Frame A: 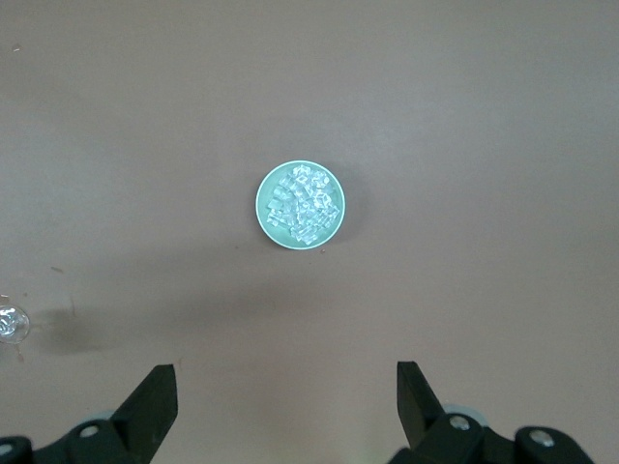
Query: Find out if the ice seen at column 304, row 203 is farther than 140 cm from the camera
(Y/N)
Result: N
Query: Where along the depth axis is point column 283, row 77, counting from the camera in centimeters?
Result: 59.0
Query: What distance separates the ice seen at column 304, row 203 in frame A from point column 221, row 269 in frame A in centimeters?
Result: 18.3
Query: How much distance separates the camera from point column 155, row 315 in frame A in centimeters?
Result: 64.1
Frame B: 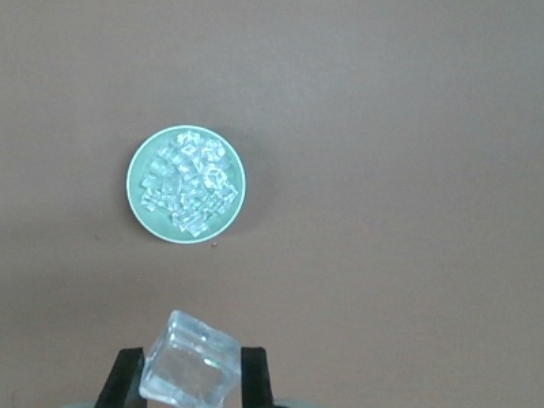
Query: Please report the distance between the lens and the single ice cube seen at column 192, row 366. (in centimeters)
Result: 17.1
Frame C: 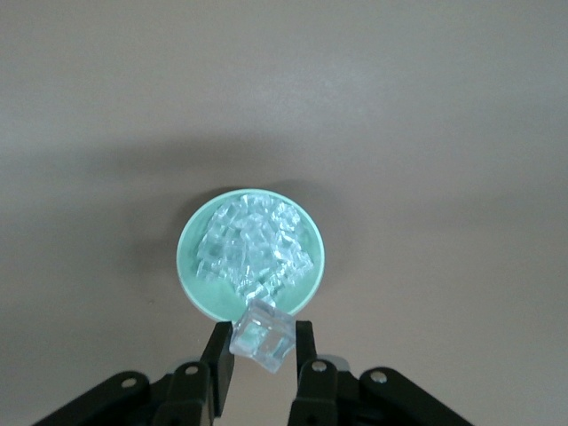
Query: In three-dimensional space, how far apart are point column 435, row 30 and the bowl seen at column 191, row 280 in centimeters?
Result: 33.3
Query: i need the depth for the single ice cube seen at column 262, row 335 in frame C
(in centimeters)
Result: 16.7
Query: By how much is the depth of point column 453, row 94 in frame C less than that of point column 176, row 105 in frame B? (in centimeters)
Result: 28.5
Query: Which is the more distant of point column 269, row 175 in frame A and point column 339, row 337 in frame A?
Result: point column 339, row 337 in frame A
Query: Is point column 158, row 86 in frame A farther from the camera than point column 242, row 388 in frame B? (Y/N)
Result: Y
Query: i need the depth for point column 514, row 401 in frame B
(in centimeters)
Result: 74.8
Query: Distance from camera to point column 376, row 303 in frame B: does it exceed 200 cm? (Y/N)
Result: N
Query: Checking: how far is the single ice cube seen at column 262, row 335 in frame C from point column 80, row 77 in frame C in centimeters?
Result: 29.2
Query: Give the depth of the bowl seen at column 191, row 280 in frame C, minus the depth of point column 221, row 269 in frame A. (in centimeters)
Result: -30.6
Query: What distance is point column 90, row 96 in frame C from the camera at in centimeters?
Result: 31.5
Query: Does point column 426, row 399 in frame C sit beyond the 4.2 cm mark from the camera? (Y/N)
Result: Y
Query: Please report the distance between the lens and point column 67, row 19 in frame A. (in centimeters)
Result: 57.8
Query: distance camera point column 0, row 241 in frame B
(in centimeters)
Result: 61.5
